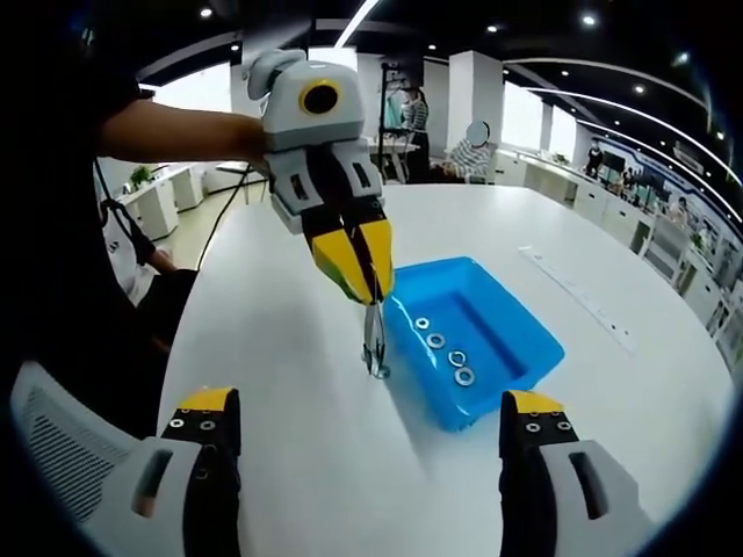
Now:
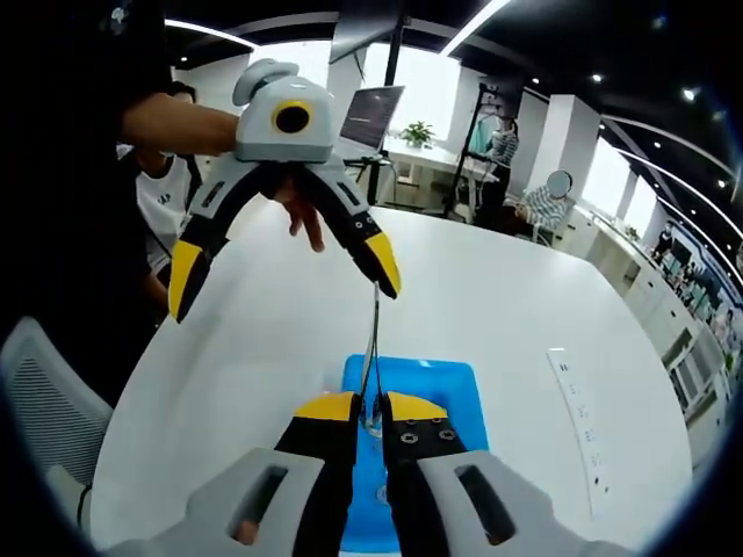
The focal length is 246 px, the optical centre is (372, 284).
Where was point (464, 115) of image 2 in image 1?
[372, 97]
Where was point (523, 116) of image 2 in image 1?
[428, 83]
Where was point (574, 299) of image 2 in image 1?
[523, 215]
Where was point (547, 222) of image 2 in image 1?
[475, 170]
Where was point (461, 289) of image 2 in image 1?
[428, 227]
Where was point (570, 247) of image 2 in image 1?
[506, 183]
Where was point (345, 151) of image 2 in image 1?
hidden
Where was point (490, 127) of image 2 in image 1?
[399, 101]
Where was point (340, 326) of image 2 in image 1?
hidden
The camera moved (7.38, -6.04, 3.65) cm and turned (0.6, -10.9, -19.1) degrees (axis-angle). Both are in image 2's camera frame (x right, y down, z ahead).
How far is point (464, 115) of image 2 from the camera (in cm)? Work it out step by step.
In image 1: (372, 97)
Lens distortion: too large to triangulate
Depth by eye ≈ 306.8 cm
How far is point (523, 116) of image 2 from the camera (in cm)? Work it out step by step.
In image 1: (428, 83)
Lens distortion: too large to triangulate
Depth by eye ≈ 272.3 cm
